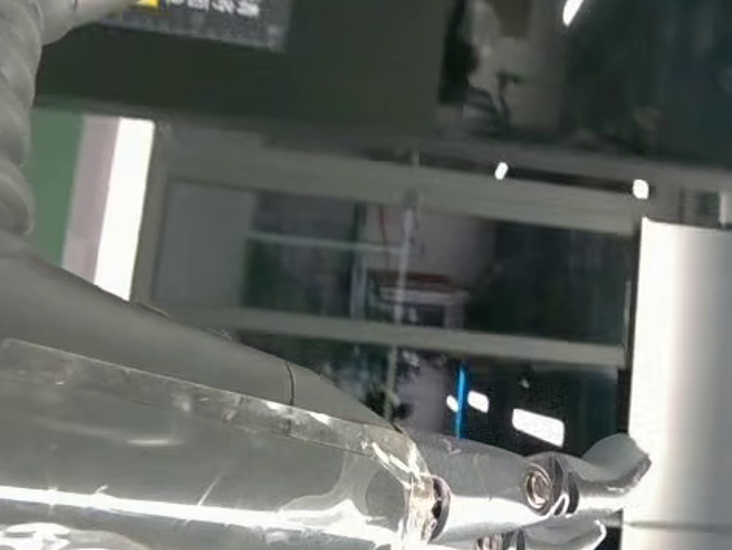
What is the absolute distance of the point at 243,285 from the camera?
3026 millimetres

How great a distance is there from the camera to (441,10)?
48.2 cm

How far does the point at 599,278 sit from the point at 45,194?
2507 mm

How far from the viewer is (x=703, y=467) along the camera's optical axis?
2.657m

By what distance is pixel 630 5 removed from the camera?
47.1 cm

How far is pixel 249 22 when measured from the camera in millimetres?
492

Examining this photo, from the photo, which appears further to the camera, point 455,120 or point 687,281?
point 687,281

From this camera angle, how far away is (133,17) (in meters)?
0.499

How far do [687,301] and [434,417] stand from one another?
48.79 inches

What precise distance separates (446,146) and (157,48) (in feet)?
0.685

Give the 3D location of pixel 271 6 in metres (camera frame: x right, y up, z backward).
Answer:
(-0.062, 0.185, -0.491)

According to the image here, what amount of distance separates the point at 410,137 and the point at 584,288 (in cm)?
263.8

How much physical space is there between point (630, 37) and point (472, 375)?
253.6 cm

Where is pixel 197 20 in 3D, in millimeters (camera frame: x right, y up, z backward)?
(-112, 174, -496)

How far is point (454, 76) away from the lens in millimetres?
480

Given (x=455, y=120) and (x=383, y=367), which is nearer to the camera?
(x=455, y=120)

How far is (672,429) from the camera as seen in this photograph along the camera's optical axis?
2.691m

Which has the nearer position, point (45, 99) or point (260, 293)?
point (45, 99)

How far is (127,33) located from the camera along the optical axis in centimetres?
50.0

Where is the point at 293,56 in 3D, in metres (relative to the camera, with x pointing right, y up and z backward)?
(-0.048, 0.151, -0.489)

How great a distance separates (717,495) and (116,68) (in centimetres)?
293.2
